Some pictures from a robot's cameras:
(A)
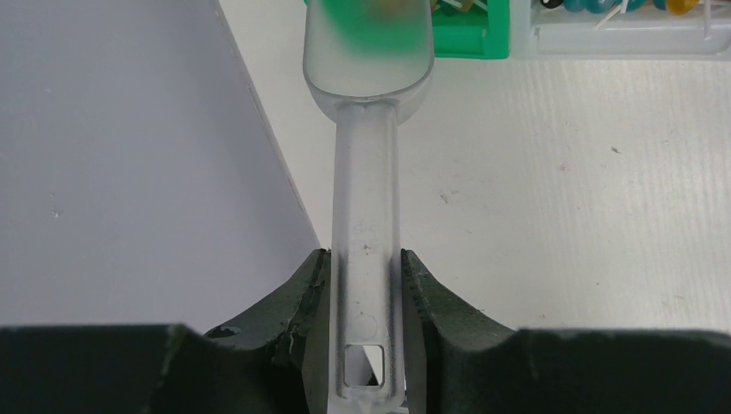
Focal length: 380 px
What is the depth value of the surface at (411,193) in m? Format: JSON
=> {"estimate_m": 0.362}
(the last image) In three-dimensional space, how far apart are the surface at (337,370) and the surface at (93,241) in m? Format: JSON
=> {"estimate_m": 0.269}
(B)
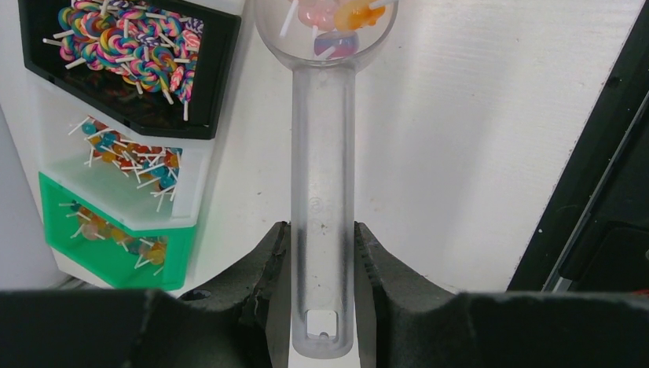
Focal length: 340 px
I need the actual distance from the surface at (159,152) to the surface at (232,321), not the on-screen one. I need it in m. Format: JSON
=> {"estimate_m": 0.373}
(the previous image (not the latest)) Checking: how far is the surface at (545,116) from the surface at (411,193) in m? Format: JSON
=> {"estimate_m": 0.133}
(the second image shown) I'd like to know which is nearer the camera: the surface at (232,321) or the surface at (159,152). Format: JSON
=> {"estimate": "surface at (232,321)"}
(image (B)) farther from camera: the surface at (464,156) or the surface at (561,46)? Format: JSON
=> {"estimate": "surface at (464,156)"}
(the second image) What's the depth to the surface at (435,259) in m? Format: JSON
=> {"estimate_m": 0.345}
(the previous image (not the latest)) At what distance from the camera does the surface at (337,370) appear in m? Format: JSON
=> {"estimate_m": 0.122}
